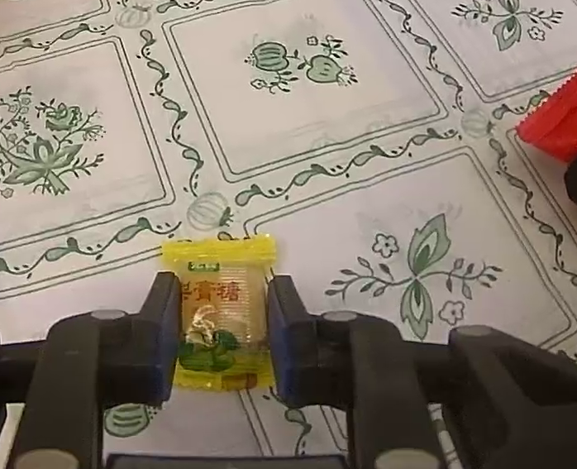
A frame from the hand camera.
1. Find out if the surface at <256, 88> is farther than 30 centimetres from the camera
Nope.
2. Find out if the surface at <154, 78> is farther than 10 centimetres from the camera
Yep.
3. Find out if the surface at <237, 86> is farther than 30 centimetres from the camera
Nope.
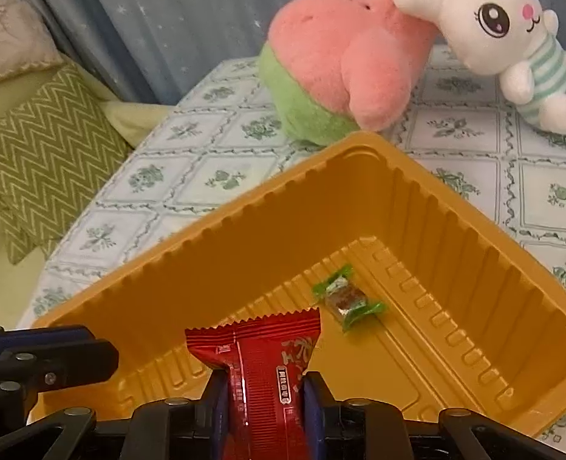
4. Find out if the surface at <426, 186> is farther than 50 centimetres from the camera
Nope.
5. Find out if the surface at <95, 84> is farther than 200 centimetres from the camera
Nope.
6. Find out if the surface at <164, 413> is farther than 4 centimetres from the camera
Yep.
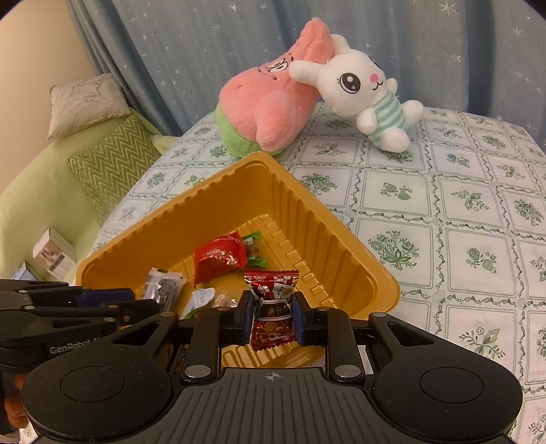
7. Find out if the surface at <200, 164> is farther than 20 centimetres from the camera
Yep.
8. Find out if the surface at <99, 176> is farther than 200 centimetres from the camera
Nope.
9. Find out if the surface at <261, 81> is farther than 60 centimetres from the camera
Nope.
